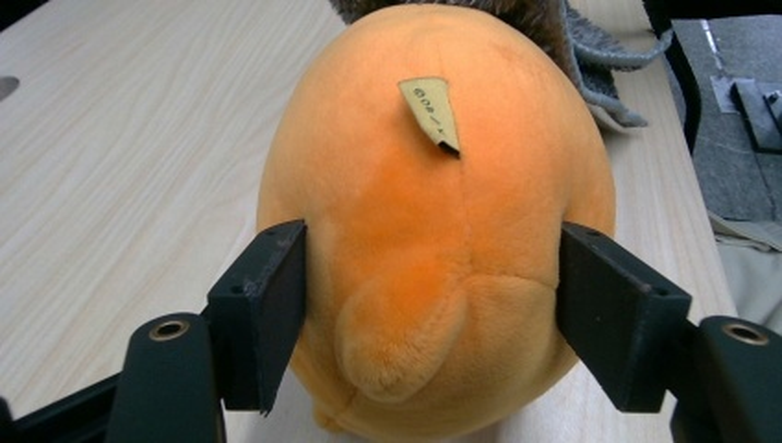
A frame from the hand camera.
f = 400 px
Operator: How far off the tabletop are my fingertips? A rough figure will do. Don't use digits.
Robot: three inches
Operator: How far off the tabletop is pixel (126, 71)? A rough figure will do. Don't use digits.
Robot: zero inches
